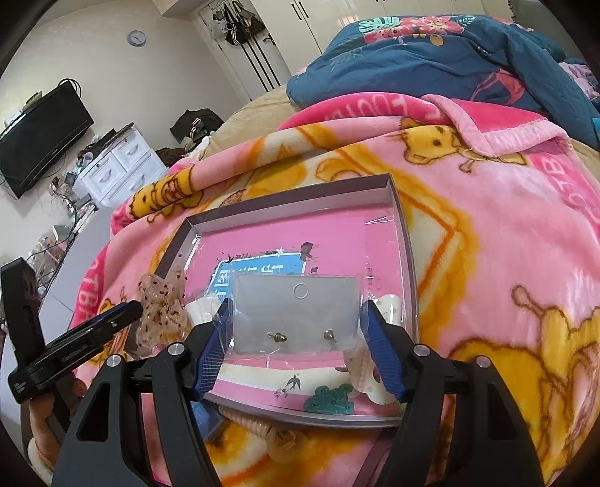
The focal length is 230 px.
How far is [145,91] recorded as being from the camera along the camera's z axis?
140.4cm

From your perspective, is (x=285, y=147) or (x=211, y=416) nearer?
(x=211, y=416)

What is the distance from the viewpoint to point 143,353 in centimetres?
21.7

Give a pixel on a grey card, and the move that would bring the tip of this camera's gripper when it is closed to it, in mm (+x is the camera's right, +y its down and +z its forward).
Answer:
(296,315), offset (-2, -6, -29)

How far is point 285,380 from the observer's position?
164 mm

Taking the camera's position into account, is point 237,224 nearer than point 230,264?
No

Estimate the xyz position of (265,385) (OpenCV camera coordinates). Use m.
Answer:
(-0.028, 0.117, 0.166)

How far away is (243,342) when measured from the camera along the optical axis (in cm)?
9.8

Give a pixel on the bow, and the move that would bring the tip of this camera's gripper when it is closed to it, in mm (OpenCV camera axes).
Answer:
(161, 311), offset (-150, 34, 83)

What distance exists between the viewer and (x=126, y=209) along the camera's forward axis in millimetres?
439

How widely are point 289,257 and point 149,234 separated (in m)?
0.359

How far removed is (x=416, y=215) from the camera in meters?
0.216

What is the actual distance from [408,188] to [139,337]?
37.0 centimetres

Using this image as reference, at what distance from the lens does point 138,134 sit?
1.144 meters

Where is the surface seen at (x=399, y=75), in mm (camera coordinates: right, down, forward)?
(178, -301, 293)

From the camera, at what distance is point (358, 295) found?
102 millimetres

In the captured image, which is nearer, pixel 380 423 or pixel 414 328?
pixel 380 423

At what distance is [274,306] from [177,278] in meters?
0.177

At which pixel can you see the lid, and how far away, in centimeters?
(300, 202), 27.5 centimeters

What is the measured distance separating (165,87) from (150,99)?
0.271 m
